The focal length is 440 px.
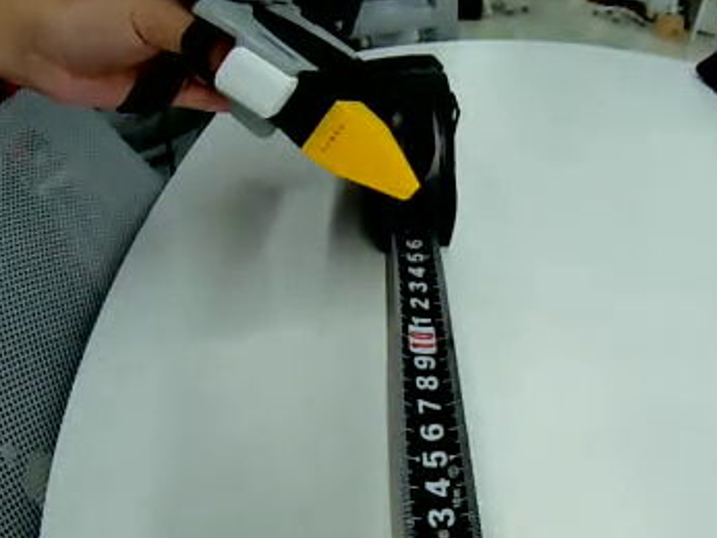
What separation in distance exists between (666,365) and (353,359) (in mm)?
136

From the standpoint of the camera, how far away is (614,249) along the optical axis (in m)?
0.20

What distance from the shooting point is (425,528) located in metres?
0.10

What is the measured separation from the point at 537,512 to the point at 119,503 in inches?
6.86

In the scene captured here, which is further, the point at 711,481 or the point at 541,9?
the point at 541,9

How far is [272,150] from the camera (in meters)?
0.34

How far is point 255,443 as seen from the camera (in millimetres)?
163

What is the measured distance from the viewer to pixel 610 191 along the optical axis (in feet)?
0.77

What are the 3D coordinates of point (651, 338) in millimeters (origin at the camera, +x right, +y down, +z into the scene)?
(128, 26, 161)

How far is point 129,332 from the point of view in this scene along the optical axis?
0.23 m

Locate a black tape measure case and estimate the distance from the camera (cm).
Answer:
(417, 141), 19.4 cm

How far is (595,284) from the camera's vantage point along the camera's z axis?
18.7 cm

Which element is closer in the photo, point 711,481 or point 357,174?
point 711,481

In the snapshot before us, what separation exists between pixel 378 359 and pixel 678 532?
13.8cm

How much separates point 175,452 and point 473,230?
181 mm

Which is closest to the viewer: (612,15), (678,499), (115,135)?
(678,499)

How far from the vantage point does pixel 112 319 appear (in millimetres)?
236

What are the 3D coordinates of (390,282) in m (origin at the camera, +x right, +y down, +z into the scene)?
(0.015, 0.006, 0.209)
